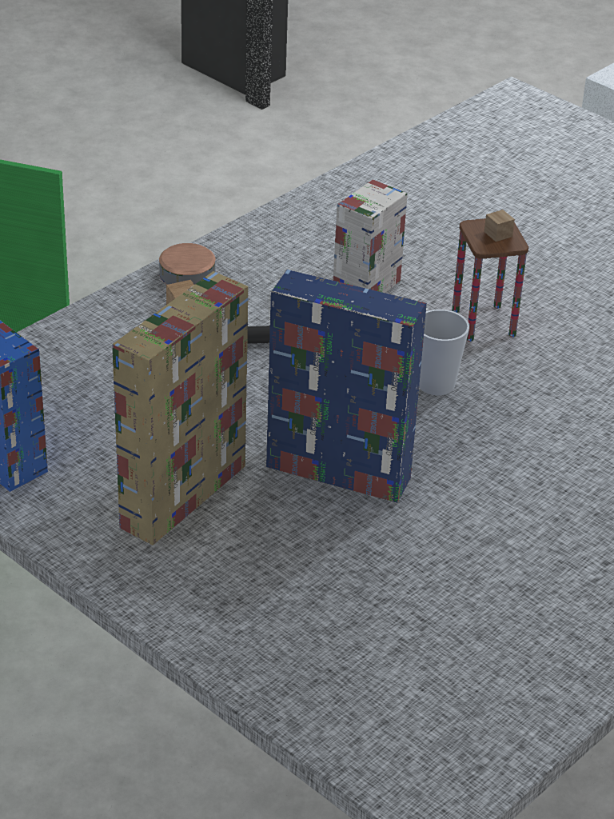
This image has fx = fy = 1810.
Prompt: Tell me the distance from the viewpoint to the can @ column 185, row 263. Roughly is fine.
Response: 9 feet

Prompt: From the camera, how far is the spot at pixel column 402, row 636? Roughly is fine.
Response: 7 feet

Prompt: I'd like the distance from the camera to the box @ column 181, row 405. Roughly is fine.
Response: 7 feet

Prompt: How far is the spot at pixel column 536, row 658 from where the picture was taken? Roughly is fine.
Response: 7 feet

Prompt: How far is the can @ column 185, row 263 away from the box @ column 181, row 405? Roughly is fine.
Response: 2 feet

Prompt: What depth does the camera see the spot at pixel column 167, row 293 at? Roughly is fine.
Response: 9 feet

